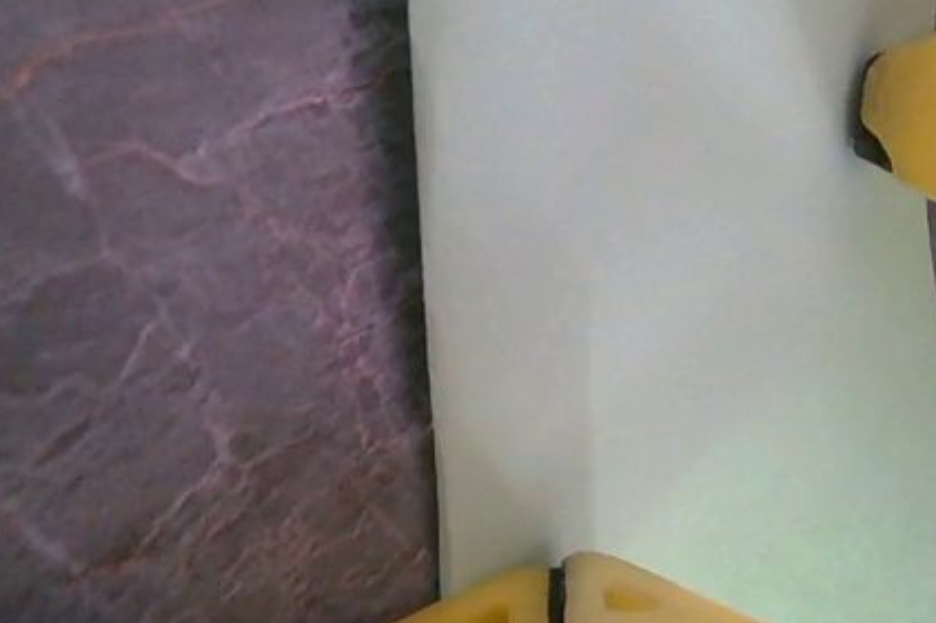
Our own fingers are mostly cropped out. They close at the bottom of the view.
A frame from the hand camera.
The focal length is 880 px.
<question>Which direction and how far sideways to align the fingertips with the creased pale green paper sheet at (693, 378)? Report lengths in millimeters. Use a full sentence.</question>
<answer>Taken left-right from the claw, the creased pale green paper sheet at (693, 378) is located 14mm right.</answer>
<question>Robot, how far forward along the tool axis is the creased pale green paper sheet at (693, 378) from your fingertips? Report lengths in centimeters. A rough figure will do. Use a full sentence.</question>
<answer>Looking down the gripper's axis, the fingertips are behind the creased pale green paper sheet at (693, 378) by 2cm.</answer>
